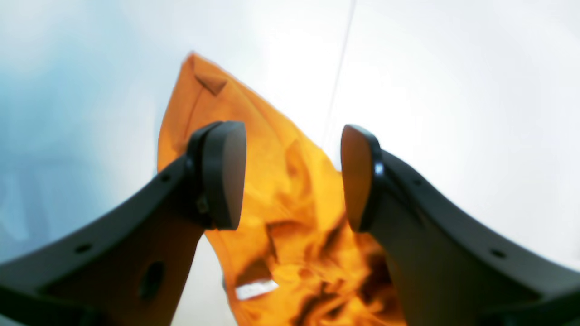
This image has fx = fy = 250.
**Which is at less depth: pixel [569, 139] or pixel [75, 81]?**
Pixel [75, 81].

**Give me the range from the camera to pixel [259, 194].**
194 mm.

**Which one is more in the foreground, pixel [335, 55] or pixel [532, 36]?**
Pixel [335, 55].

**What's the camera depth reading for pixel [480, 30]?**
211 mm.

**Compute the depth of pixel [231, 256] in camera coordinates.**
200 mm.

